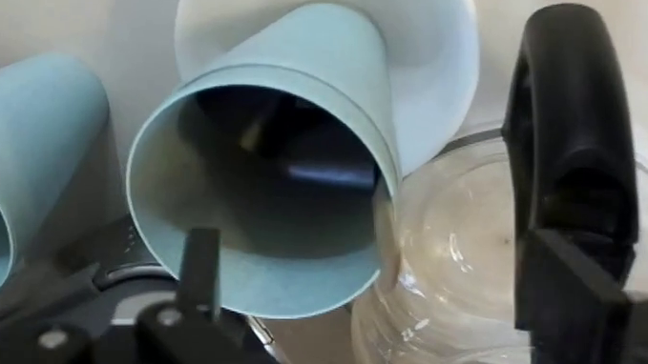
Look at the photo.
### Give the depth of the mint-green cup near x=285, y=291 relative to the camera.
24.8 centimeters.

### What's the distance between the mint-green cup near x=285, y=291 and the flat spoon near x=386, y=237?
4.6 centimeters.

### how far is it the white bowl near x=428, y=41 to the spot at pixel x=458, y=149
6.2 centimeters.

